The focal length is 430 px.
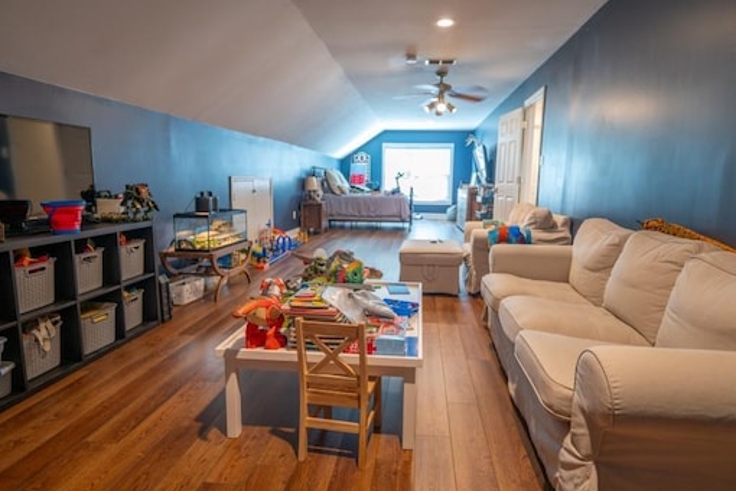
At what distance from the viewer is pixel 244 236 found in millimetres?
4519

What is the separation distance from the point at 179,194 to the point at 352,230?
4.62 m

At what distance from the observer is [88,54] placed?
8.30 ft

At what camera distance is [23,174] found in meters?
2.38

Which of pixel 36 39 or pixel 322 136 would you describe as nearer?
pixel 36 39

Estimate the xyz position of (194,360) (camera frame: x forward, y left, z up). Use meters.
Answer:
(2.60, 1.04, -0.69)

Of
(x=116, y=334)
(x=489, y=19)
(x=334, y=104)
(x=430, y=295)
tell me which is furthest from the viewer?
(x=334, y=104)

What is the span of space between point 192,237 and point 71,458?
2.30 meters

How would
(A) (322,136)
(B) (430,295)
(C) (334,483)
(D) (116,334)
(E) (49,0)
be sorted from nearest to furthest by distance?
1. (C) (334,483)
2. (E) (49,0)
3. (D) (116,334)
4. (B) (430,295)
5. (A) (322,136)

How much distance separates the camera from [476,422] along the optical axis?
1937 mm

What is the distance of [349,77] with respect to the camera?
5.40 meters

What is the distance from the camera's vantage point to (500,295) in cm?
247

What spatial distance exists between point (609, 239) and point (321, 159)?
7.66 meters

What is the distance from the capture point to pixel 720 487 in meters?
1.08

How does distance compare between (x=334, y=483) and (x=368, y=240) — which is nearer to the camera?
(x=334, y=483)

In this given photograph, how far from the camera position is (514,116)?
5416mm

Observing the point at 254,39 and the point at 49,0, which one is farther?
the point at 254,39

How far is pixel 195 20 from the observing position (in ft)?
9.07

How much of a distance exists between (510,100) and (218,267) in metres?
4.93

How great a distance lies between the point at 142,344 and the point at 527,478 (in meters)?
2.42

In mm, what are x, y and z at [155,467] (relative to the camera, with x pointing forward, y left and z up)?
(1671, 816, -850)

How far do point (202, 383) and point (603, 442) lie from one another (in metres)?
1.95

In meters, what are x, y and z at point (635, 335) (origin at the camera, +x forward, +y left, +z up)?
(1.79, -1.15, -0.38)
